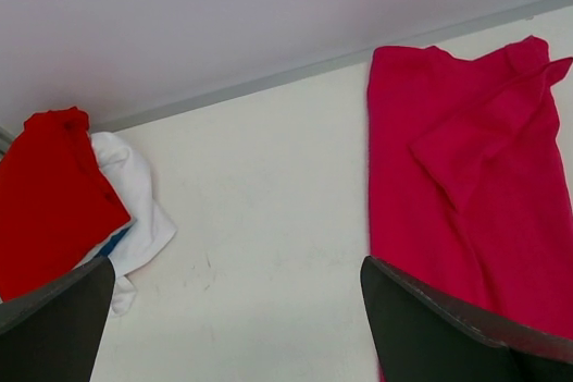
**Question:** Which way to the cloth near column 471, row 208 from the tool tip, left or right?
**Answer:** right

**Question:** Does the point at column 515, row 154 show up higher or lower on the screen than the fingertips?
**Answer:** higher

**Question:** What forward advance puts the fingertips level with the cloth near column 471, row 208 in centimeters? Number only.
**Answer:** 20.2

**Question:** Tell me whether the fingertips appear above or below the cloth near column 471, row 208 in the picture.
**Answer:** below

